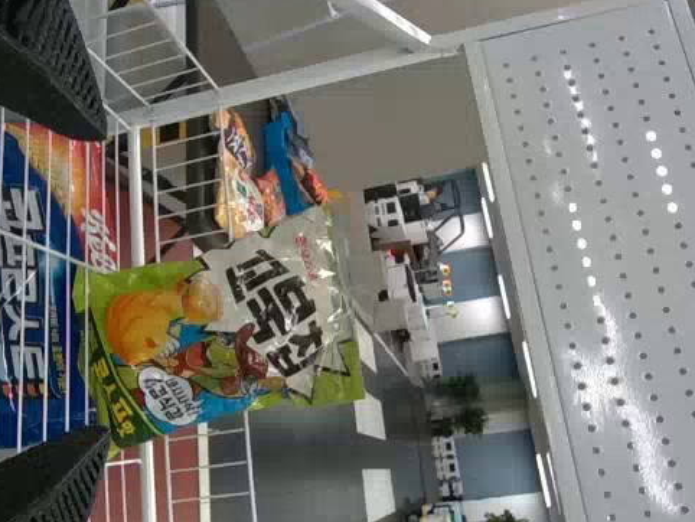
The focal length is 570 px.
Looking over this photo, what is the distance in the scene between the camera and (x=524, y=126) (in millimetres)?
501

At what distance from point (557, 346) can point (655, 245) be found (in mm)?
113

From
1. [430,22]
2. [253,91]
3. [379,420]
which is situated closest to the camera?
[253,91]

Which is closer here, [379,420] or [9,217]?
[9,217]

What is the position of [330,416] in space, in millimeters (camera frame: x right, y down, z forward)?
(-152, 1419, 5143)

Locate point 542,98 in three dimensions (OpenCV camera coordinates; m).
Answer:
(0.171, -0.142, 0.505)

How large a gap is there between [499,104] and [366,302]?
6696 mm

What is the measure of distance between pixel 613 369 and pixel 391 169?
6.997 feet

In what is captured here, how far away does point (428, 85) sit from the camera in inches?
81.73

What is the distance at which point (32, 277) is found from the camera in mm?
454

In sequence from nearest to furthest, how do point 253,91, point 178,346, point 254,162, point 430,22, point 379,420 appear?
point 178,346 < point 253,91 < point 254,162 < point 430,22 < point 379,420

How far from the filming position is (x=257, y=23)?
2012mm

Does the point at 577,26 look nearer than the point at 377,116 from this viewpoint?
Yes

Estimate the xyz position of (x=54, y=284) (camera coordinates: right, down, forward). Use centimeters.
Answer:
(-24.3, 2.0, 46.3)

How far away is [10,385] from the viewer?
0.434 meters

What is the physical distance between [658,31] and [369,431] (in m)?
6.286

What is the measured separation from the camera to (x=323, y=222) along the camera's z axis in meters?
0.484

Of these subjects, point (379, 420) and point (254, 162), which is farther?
point (379, 420)

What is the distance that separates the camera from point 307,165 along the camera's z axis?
1.836m

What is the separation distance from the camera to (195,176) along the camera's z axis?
3.967ft

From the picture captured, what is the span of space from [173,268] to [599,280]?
34.7 cm

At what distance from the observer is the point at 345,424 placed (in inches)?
216.78

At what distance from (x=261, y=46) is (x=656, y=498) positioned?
76.50 inches
